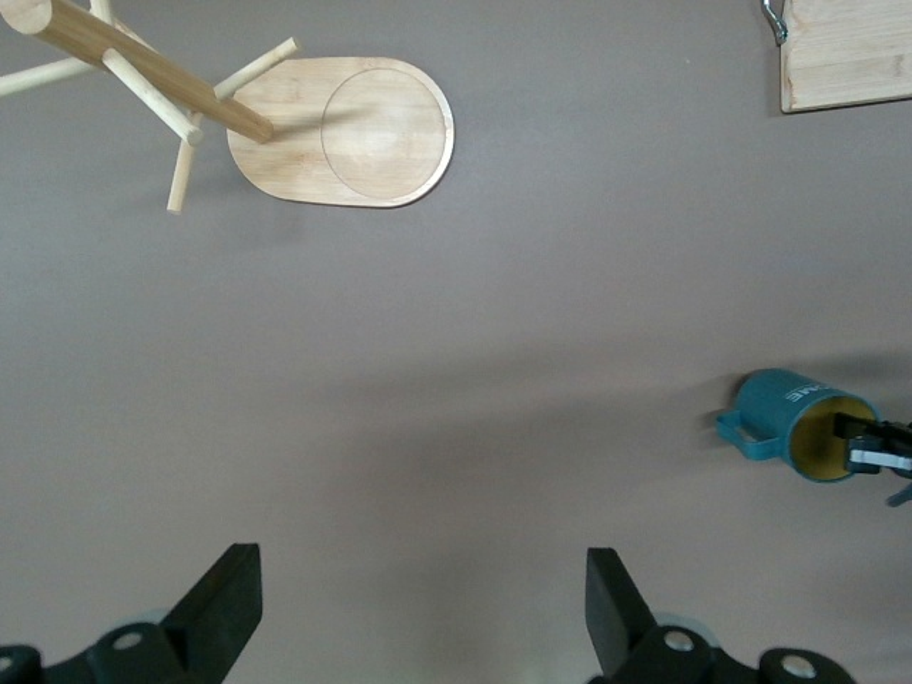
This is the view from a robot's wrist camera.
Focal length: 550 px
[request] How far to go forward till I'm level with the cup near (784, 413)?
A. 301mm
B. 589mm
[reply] A
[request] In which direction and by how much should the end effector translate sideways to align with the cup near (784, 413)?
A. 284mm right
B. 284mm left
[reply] A
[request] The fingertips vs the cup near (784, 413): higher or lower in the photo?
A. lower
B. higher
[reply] A
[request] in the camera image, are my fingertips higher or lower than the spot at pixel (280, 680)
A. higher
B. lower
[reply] A
